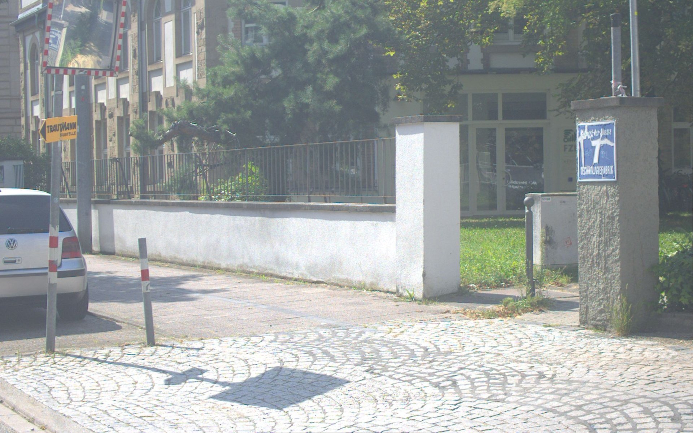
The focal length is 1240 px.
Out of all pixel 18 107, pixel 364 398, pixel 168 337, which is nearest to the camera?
pixel 364 398

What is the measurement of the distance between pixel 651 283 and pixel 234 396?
377cm

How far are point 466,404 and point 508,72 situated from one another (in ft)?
87.8

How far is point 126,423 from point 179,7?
29820 millimetres

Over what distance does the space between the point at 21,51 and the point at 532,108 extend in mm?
33822

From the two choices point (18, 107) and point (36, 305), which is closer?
point (36, 305)

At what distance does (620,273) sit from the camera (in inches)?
406

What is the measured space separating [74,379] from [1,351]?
182 centimetres

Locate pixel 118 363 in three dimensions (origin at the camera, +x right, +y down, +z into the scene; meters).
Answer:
(-1.87, 1.24, 10.21)

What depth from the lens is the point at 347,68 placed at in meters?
26.5

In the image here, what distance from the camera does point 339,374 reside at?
29.8ft

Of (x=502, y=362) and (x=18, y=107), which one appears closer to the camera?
(x=502, y=362)

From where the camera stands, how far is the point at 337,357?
31.8 feet

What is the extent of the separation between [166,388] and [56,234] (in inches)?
79.6

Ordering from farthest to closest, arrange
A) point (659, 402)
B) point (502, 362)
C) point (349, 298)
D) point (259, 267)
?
point (259, 267) > point (349, 298) > point (502, 362) > point (659, 402)

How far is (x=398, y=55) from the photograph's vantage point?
30.0 metres

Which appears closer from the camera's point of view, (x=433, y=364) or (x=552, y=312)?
(x=433, y=364)

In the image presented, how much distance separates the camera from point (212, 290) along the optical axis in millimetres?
15253

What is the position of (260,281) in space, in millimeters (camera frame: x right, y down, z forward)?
(-1099, 896, 16167)

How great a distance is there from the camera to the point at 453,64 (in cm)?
2724

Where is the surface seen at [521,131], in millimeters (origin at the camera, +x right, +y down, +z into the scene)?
(5015, -2270, 34904)

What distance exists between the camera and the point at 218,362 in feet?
32.1

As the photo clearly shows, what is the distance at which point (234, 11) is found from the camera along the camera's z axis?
3383 cm
